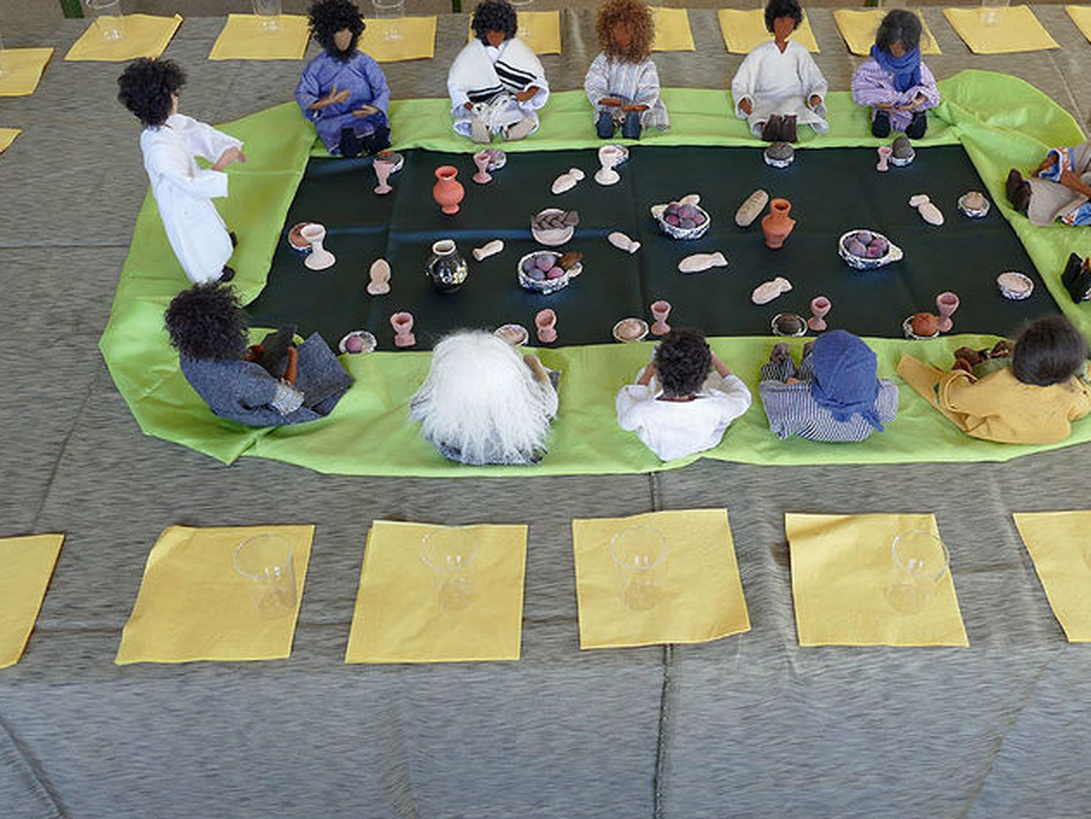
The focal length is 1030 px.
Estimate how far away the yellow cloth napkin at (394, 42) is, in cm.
425.0
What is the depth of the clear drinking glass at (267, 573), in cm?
223.8
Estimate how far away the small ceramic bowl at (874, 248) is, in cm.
317.2
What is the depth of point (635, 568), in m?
2.281
